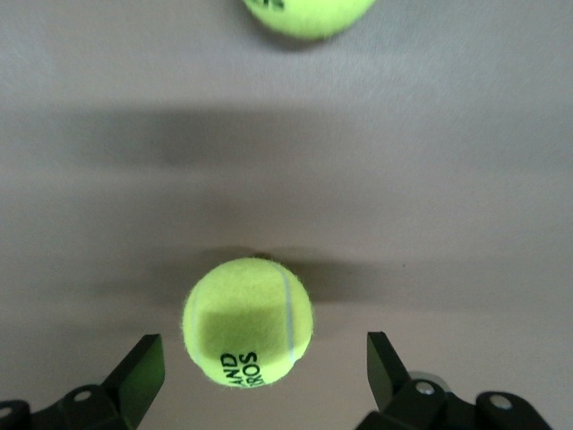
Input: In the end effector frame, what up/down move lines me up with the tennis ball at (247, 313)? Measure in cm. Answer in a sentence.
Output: Shift 1.7 cm up to line up.
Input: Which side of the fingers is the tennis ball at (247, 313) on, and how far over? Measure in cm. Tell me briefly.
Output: For the tennis ball at (247, 313): 0.8 cm to the left.
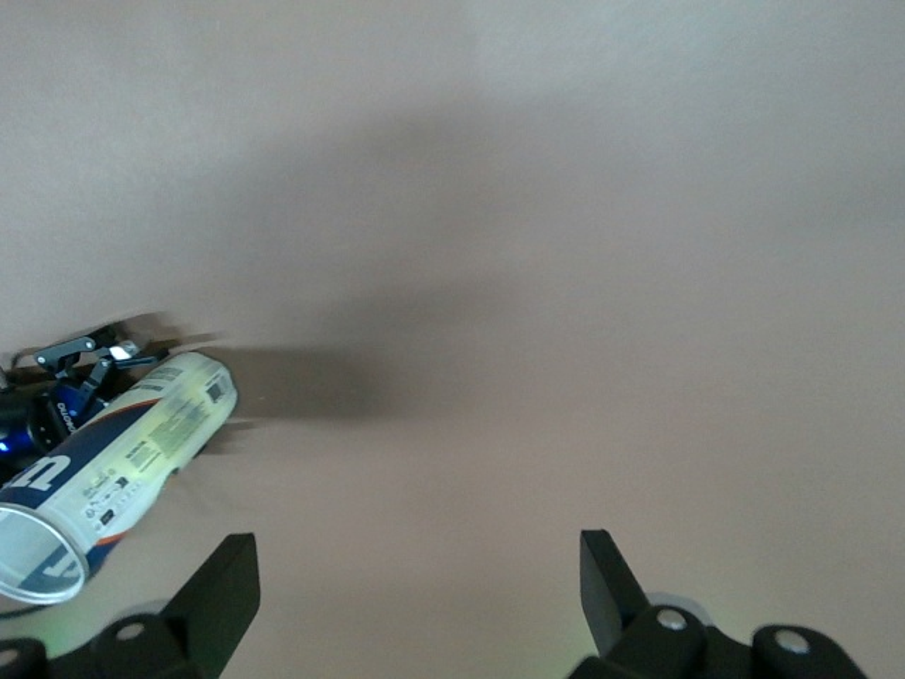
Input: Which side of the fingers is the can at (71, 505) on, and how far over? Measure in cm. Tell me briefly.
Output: For the can: 20.6 cm to the left.
